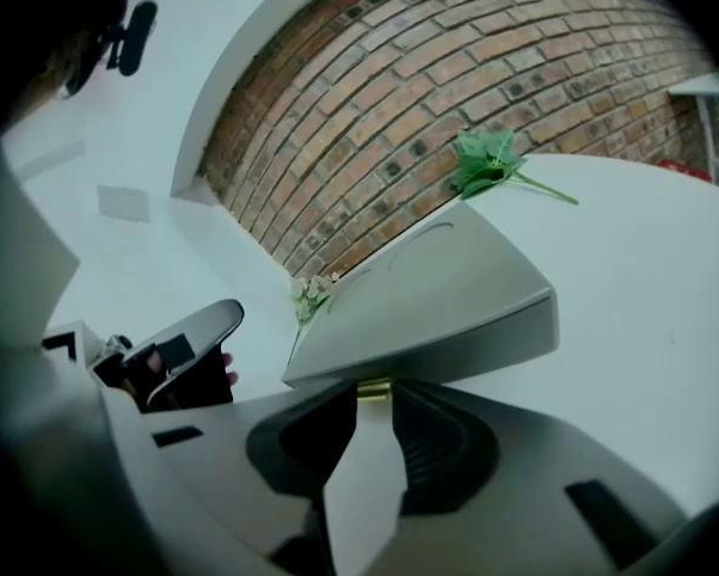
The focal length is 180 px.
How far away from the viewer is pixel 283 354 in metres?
0.444

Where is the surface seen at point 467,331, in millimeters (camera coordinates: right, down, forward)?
(45, 18, 66)

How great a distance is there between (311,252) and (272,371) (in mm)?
375

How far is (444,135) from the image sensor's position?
30.9 cm

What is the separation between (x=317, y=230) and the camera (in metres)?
0.534

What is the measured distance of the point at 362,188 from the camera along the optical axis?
1.418ft

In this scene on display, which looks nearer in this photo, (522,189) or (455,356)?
(455,356)

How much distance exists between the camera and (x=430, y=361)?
0.327ft

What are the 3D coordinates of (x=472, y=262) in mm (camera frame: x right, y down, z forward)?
(75, -17, 106)

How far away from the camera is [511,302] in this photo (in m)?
0.056

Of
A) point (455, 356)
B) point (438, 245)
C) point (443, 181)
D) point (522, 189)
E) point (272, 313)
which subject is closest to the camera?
point (455, 356)

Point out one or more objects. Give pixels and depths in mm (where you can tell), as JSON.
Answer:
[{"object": "gold handle", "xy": [373, 391]}, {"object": "box", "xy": [441, 298], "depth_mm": 106}]

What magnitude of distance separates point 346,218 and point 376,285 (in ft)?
1.230

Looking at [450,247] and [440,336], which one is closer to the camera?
[440,336]

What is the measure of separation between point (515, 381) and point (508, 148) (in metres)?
0.385

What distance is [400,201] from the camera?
0.425m

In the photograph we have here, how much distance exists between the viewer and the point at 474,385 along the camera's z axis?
83 millimetres

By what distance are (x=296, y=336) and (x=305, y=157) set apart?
1.588 feet
